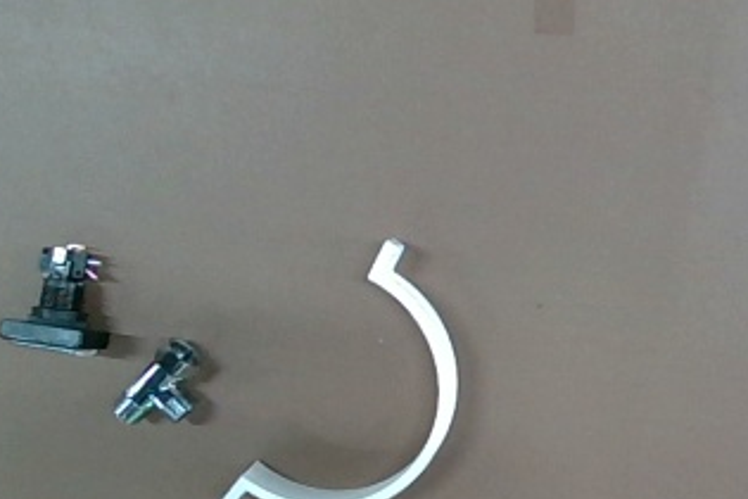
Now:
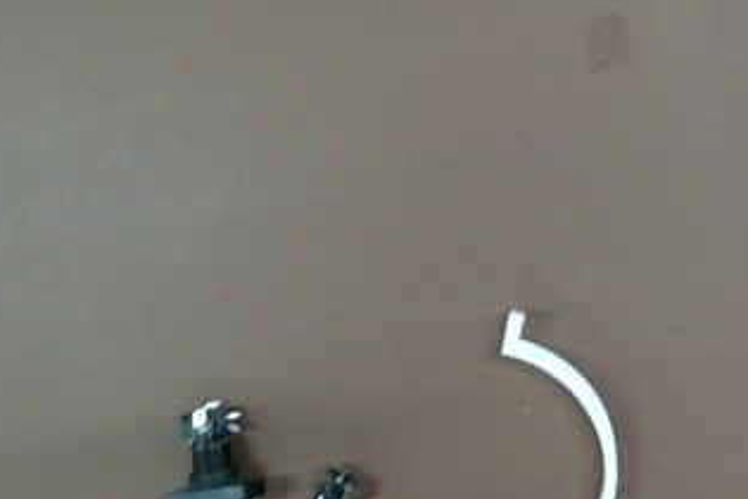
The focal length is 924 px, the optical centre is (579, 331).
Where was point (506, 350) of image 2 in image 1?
[374, 276]
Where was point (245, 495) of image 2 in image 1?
[82, 342]
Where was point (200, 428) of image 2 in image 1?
[58, 265]
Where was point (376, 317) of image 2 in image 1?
[260, 207]
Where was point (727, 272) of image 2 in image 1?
[609, 264]
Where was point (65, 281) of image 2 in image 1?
out of view
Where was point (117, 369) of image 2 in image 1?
out of view
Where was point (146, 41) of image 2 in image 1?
out of view
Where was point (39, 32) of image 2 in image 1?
out of view
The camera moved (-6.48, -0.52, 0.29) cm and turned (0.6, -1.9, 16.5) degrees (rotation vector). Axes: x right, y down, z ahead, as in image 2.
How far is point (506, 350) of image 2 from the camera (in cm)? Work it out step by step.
In image 1: (374, 276)
Lens distortion: small
With the camera's turn undone = (374, 276) rotated by (-0.6, 1.9, -16.5) degrees = (400, 342)
Shift in x = 400 - 506 = -106 px
Pixels from centre = 400 - 579 = -179 px
Depth = (focal length * move right - pixels from centre * move ahead) / shift = (924 * (-6.48) - (-179) * 0.29) / (-106) = (-5987.52 - (-51.91)) / (-106) = -5935.61 / (-106) = 56.0 cm
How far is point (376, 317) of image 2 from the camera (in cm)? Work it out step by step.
In image 1: (260, 207)
Lens distortion: small
With the camera's turn undone = (260, 207) rotated by (-0.6, 1.9, -16.5) degrees = (273, 308)
Shift in x = 273 - 376 = -103 px
Pixels from centre = 273 - 579 = -306 px
Depth = (focal length * move right - pixels from centre * move ahead) / shift = (924 * (-6.48) - (-306) * 0.29) / (-103) = (-5987.52 - (-88.74)) / (-103) = -5898.78 / (-103) = 57.3 cm
